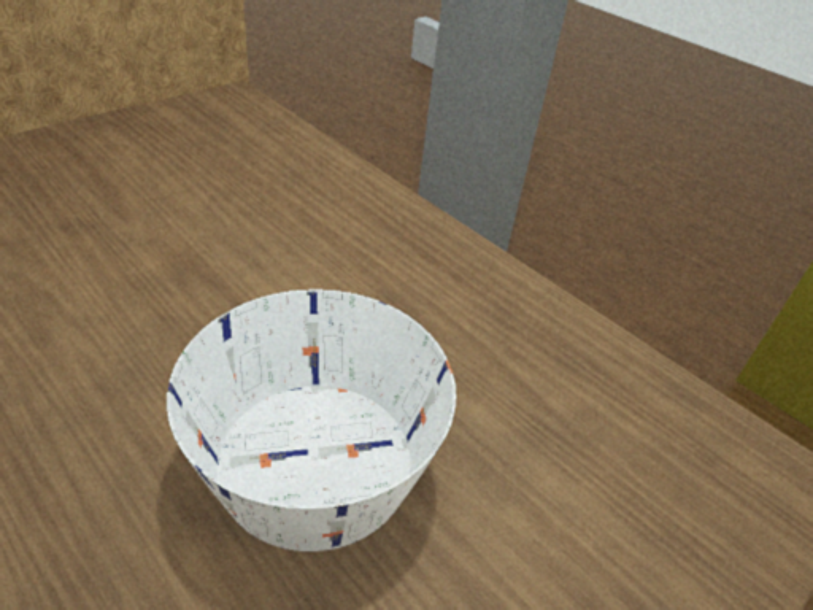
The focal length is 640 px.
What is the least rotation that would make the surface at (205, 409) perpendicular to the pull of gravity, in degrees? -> 76
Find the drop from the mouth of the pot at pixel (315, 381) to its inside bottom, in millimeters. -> 106
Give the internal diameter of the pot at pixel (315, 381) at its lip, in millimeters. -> 226
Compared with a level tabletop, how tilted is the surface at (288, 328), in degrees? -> 77
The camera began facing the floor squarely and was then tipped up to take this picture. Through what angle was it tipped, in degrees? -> 49
